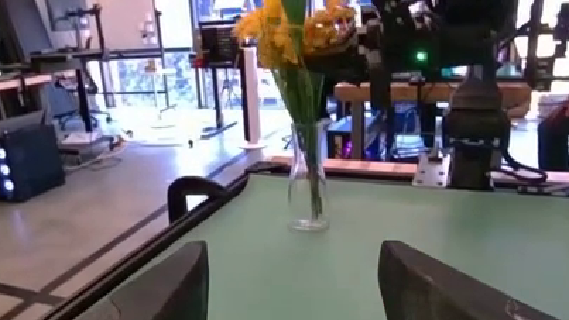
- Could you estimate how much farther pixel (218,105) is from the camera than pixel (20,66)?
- around 1.18 metres
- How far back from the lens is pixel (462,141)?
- around 0.69 metres
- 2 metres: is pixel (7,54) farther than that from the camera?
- yes
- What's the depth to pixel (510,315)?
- around 0.07 metres
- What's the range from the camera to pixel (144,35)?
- around 4.35 metres
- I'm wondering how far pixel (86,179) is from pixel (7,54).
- around 1.09 metres
